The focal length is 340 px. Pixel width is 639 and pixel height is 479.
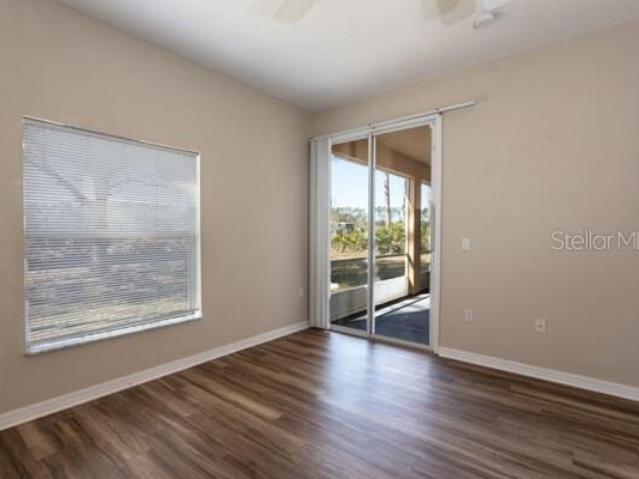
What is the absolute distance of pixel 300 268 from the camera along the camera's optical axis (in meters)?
4.52

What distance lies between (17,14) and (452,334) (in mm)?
4325

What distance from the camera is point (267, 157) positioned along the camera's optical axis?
4.00m

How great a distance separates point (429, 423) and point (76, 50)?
359 centimetres

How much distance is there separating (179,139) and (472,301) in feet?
10.4

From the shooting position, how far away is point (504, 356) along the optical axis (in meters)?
3.25

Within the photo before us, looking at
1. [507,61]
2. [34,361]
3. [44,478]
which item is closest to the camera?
[44,478]

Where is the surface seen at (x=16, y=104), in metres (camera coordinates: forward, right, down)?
(2.16, -1.98, -0.88)

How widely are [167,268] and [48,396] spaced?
4.04ft

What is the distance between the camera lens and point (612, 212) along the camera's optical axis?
2791 millimetres

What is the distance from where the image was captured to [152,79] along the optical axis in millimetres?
2890

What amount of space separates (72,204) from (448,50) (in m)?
3.33

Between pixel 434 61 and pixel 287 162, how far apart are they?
1915 mm

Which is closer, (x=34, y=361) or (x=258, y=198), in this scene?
(x=34, y=361)

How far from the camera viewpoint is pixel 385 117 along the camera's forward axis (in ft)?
12.9

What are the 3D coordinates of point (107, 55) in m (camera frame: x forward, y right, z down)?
(2.60, -1.65, -1.43)

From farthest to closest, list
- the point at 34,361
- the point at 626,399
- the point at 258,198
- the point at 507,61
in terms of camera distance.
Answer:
the point at 258,198, the point at 507,61, the point at 626,399, the point at 34,361

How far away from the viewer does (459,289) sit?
11.4 feet

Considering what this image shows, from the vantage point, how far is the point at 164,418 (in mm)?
2281

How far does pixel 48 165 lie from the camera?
2.33m

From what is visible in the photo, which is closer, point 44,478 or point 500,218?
point 44,478

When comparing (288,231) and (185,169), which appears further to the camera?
(288,231)

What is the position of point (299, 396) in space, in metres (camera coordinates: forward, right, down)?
(2.62, -0.16, 1.20)
